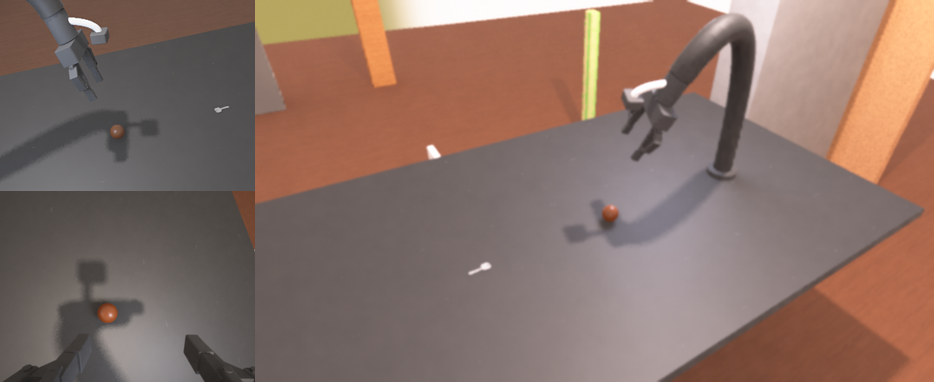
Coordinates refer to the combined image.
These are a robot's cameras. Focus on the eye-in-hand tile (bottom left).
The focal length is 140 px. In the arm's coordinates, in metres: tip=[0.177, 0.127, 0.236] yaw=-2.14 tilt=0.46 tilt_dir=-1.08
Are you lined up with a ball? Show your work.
Ball: pixel (107, 313)
Going straight down, the gripper lands at: (112, 329)
Error right in the picture ≈ -0.015 m
Error up in the picture ≈ 0.035 m
Picture right, in the arm's axes = (cos(yaw), sin(yaw)) = (cos(-2.14), sin(-2.14)) = (-0.539, -0.842)
Picture up, in the arm's axes = (-sin(yaw), cos(yaw)) = (0.842, -0.539)
Move = error right * picture right + error up * picture up = -0.015 * (-0.539, -0.842) + 0.035 * (0.842, -0.539) = (0.038, -0.006) m
New position = tip + move = (0.177, 0.127) + (0.038, -0.006) = (0.215, 0.121) m
Distance to move = sqrt(0.038^2 + (-0.006)^2) = 0.038 m
Lined up (within 0.02 m)? 0.038 >= 0.02, so no
